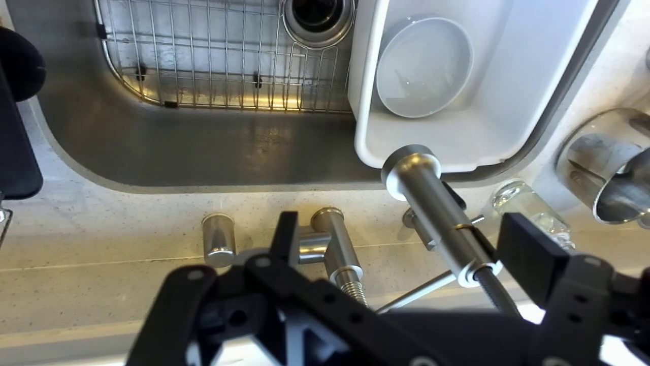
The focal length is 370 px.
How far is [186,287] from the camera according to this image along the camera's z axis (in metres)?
0.102

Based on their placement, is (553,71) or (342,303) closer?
(342,303)

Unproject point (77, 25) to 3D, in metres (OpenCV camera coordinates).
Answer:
(-0.344, -0.219, 0.515)

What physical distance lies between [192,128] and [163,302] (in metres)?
0.573

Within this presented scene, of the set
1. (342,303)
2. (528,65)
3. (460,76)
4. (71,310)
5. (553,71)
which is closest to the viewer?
(342,303)

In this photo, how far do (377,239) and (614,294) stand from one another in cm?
54.4

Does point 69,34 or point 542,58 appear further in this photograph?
point 542,58

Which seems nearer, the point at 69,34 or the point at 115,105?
the point at 69,34

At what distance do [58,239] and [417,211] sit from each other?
0.476m

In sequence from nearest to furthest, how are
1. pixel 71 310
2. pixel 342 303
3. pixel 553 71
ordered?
pixel 342 303 → pixel 71 310 → pixel 553 71

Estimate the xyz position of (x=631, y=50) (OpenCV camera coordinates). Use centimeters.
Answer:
(43.1, -19.1, 52.9)

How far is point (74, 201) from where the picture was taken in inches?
18.42

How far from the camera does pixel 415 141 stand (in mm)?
638

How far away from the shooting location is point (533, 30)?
59.4 centimetres

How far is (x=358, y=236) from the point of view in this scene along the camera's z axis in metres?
0.634

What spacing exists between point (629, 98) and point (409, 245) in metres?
0.417

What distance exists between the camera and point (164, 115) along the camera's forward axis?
2.081 ft

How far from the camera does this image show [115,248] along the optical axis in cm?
52.9

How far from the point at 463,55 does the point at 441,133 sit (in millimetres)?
139

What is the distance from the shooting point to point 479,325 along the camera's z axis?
0.092m

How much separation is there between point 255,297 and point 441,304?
54.3cm

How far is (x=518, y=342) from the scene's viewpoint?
3.36 inches

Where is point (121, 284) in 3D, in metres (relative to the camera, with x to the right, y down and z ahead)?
(-0.287, 0.139, 0.519)
